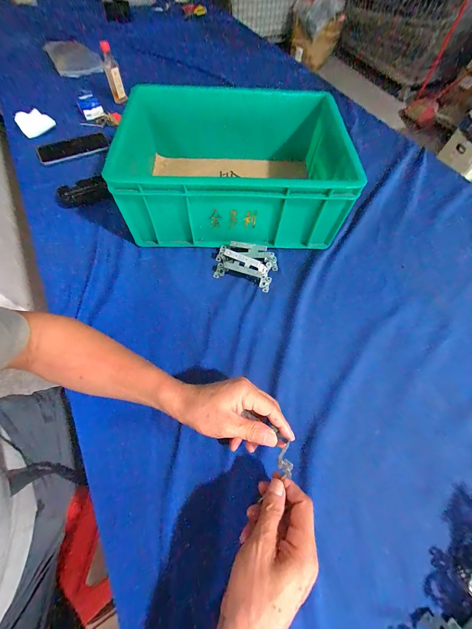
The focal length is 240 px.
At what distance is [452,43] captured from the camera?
5.478 ft

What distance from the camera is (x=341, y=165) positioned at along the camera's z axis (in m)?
0.428

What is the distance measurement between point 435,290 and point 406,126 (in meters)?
2.400

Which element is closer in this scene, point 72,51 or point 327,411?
point 327,411

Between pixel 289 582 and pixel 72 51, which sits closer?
pixel 289 582

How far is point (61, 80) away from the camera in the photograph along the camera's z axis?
2.465 ft

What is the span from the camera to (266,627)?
7.62 inches

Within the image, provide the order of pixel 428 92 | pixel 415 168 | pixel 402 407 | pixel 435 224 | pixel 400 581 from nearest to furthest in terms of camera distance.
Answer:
1. pixel 400 581
2. pixel 402 407
3. pixel 435 224
4. pixel 415 168
5. pixel 428 92

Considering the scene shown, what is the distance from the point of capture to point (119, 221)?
0.642 metres

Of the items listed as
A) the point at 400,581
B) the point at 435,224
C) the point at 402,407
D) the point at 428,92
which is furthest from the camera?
the point at 428,92

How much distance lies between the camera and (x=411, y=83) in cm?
191.9

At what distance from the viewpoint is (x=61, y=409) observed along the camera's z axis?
31.1 cm

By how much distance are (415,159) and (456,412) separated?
0.636m

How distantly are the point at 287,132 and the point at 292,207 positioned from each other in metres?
0.273

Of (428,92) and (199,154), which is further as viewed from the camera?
(428,92)

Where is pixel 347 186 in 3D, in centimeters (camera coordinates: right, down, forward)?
(17.0, -19.5, 37.0)

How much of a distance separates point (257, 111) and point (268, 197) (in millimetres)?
266

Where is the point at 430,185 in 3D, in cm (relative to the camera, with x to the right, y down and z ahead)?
(47.6, -31.6, 59.4)

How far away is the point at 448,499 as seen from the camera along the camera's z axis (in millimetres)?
309

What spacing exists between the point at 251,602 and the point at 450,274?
570mm

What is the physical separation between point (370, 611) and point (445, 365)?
32.7 cm

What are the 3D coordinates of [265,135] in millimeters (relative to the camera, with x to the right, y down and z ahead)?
(66, -407, 553)

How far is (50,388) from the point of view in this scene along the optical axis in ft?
0.980
